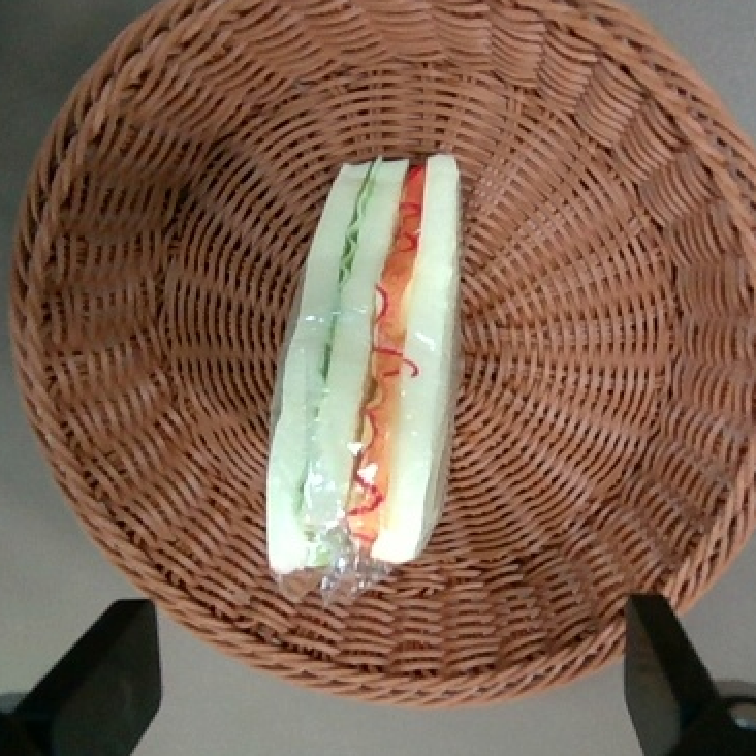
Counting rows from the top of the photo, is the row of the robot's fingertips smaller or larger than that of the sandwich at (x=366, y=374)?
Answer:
Larger.
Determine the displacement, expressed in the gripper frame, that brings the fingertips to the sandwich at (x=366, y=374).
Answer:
Left 27 mm, up 28 mm, forward 92 mm.
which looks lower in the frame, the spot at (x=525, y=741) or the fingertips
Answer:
The spot at (x=525, y=741).
